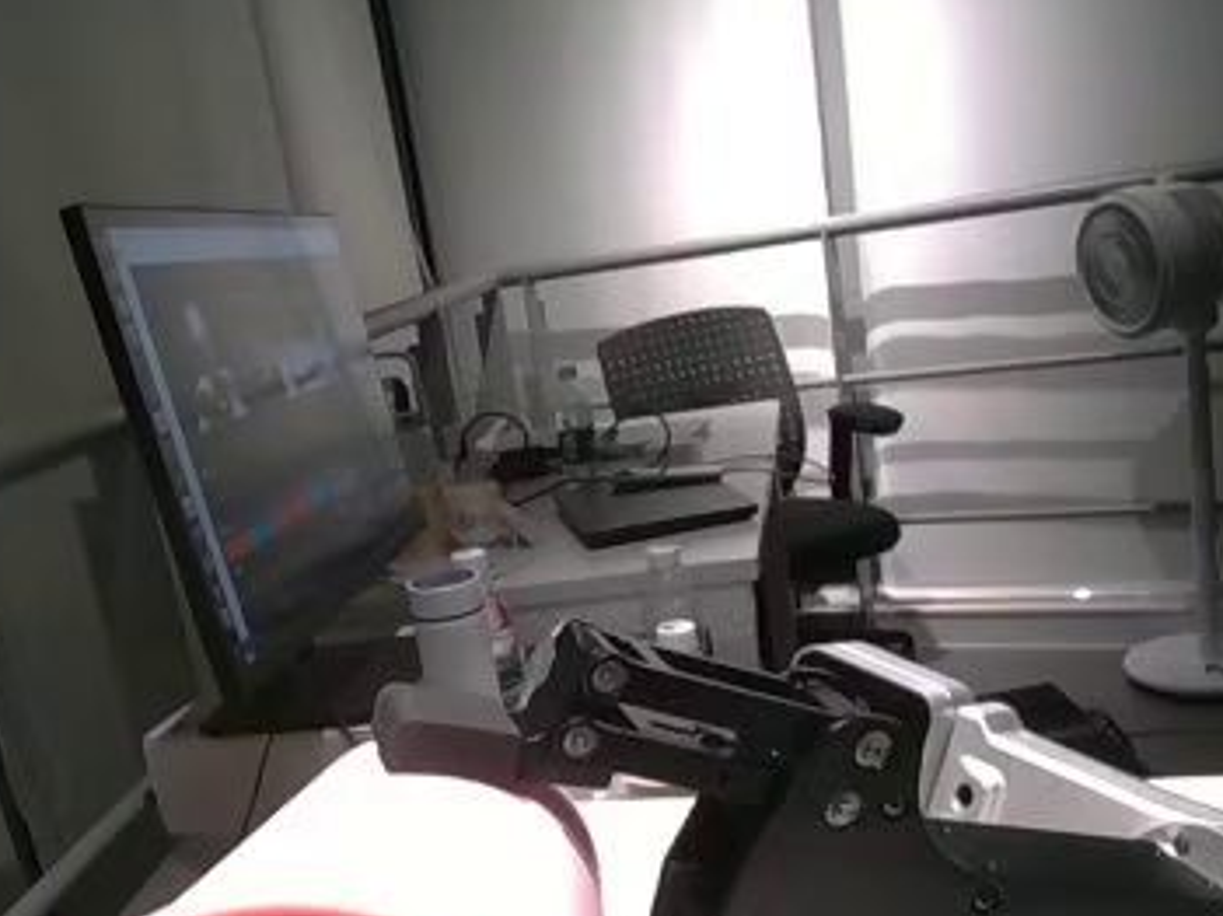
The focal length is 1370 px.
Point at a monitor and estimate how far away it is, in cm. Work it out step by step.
Position in the image: (232, 330)
Endpoints: (194, 210), (327, 619)
Size in pixels = √((327 - 194)² + (619 - 210)²) = 430 px
True size ≈ 36.7 cm
Depth = focal length × true size / size in pixels = 1370 × 36.7 / 430 = 116.9 cm
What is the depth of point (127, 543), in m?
1.339
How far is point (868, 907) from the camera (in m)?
0.212
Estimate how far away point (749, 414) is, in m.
3.349
